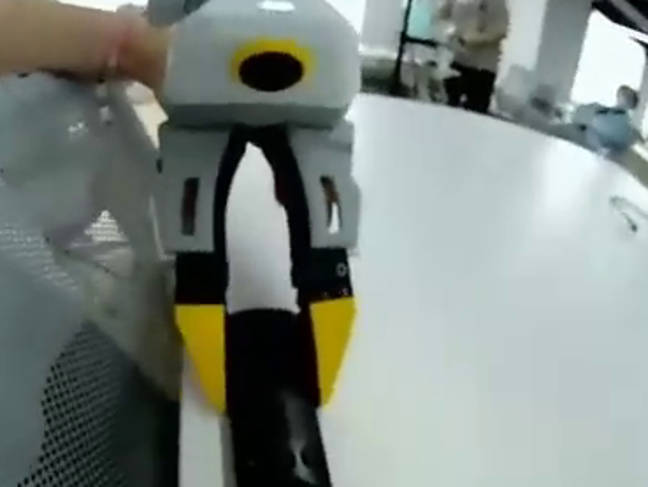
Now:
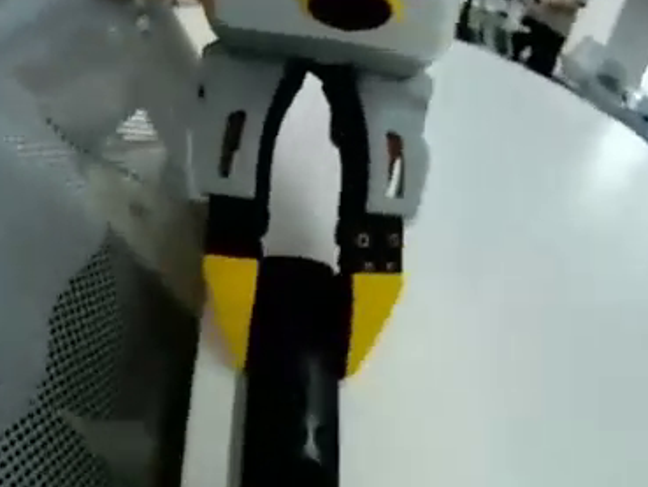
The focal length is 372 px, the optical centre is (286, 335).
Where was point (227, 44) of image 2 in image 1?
[177, 122]
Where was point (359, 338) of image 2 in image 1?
[325, 362]
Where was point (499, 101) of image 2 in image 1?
[432, 145]
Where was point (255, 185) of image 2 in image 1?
[213, 240]
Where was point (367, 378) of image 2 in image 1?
[343, 404]
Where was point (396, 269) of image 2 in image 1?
[347, 294]
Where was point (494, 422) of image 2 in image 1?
[477, 423]
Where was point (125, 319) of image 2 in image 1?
[111, 389]
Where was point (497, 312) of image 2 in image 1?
[459, 326]
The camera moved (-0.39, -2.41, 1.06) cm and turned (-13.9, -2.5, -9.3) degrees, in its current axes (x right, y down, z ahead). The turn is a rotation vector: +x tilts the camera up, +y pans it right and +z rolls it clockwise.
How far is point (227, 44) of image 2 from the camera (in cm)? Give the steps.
Same point in image 1: (177, 122)
Lens distortion: too large to triangulate
Depth by eye ~ 10.2 cm
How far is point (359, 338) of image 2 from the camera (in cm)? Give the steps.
Same point in image 1: (325, 362)
Lens distortion: small
With the camera's turn undone = (325, 362) rotated by (13.9, 2.5, 9.3) degrees = (344, 279)
Parallax in y = 279 - 338 = -59 px
Pixels from centre = 279 - 335 = -56 px
Depth = (focal length * move down - pixels from centre * move ahead) / parallax = (372 * (-2.41) - (-56) * 1.06) / (-59) = (-896.52 - (-59.36)) / (-59) = -837.16 / (-59) = 14.2 cm
